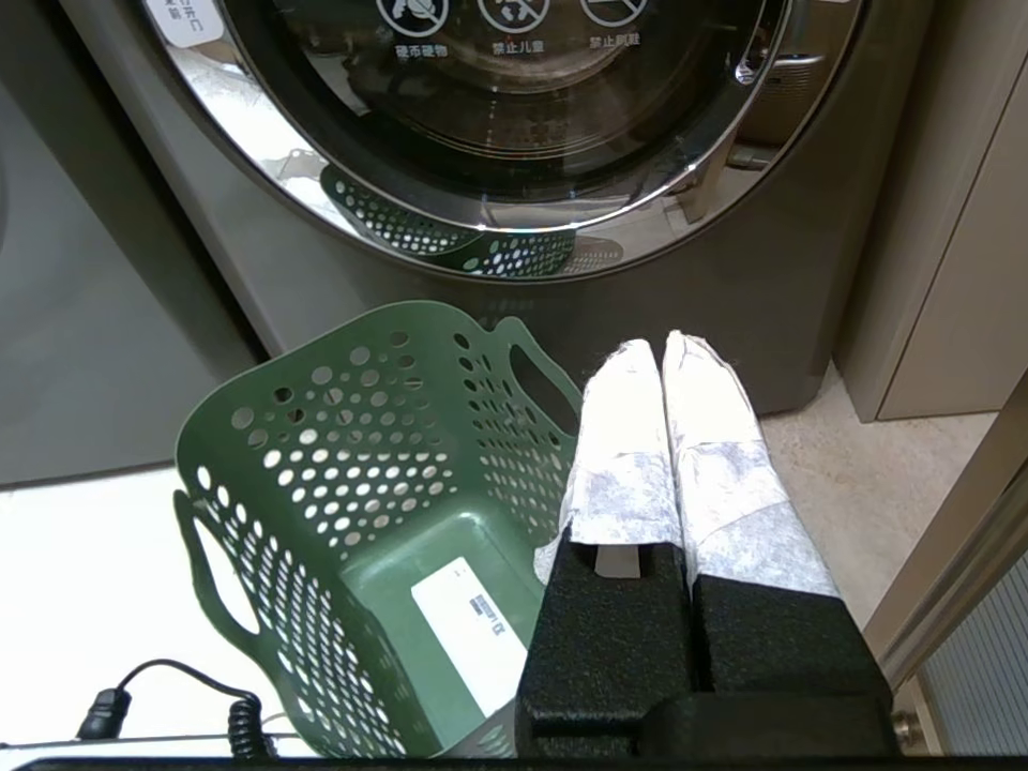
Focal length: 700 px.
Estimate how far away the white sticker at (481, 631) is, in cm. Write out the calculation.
Physical span ≈ 6.8 cm
Endpoints: (447, 653), (504, 617)
Apparent span = √((504 - 447)² + (653 - 617)²) = 67 px
Depth = focal length · physical span / apparent span = 700 · 6.8 / 67 = 71.0 cm
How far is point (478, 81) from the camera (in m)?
0.526
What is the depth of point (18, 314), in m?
0.687
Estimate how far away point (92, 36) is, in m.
0.505
